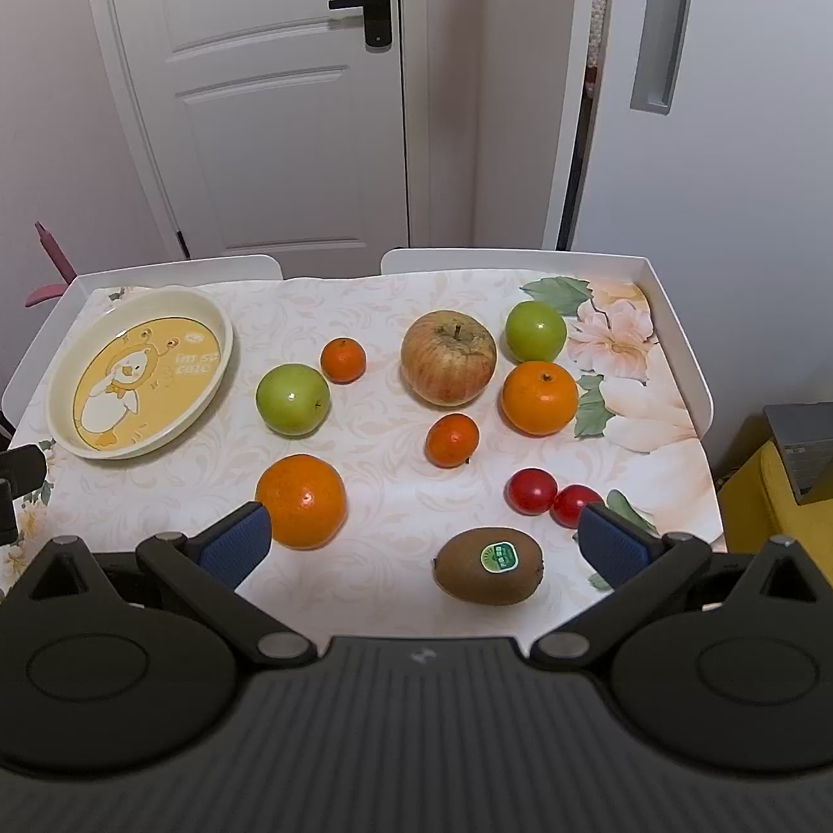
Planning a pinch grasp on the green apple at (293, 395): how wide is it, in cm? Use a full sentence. In reality, the green apple at (293, 395) is 5 cm wide.
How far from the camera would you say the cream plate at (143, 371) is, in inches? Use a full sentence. Along the camera's viewing axis, the cream plate at (143, 371) is 16 in out.
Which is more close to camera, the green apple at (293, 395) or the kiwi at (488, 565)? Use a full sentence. Comparing the green apple at (293, 395) and the kiwi at (488, 565), the smaller distance from the camera belongs to the kiwi.
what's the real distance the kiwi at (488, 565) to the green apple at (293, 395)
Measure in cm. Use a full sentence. The distance separating the kiwi at (488, 565) and the green apple at (293, 395) is roughly 18 cm.
